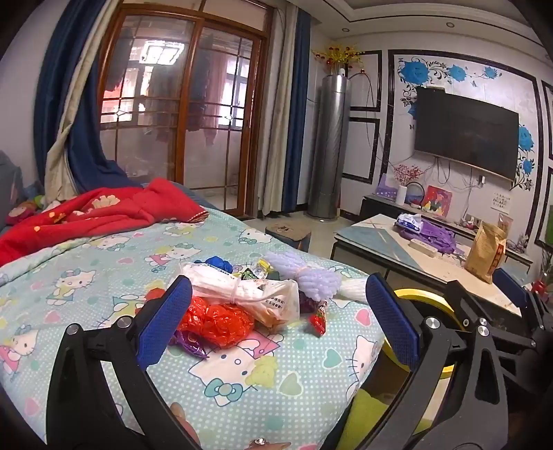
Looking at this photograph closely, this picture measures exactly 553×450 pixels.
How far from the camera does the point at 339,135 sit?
7.410ft

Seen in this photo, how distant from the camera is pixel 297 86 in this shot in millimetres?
1963

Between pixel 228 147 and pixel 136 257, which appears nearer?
pixel 136 257

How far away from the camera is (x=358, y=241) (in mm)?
957

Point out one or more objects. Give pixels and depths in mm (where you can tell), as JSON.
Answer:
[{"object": "red mesh bag", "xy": [218, 320]}, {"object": "yellow-rimmed bin", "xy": [429, 305], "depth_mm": 415}, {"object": "lilac foam net", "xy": [311, 273]}, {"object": "white plastic bag", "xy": [238, 289], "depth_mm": 249}, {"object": "white foam net", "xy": [351, 289]}, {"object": "bed", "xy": [104, 263], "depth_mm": 323}]

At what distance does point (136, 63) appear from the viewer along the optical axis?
113.5 centimetres

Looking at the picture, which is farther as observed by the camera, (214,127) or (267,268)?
(214,127)

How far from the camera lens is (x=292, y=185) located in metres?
2.35

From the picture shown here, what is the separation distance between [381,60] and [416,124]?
0.99m

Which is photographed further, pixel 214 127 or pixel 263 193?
pixel 263 193

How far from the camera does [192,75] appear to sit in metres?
1.50

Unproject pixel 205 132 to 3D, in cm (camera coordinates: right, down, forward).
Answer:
(-67.9, -85.0, 186.0)

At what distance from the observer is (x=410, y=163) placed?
1944 millimetres

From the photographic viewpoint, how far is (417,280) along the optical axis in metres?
0.72

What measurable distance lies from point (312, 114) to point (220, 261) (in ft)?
8.36

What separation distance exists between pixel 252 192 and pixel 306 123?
41.86 inches

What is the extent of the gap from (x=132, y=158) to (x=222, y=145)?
92.8 cm

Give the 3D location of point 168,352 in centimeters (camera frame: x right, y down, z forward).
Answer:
(-12.6, 15.5, 19.2)
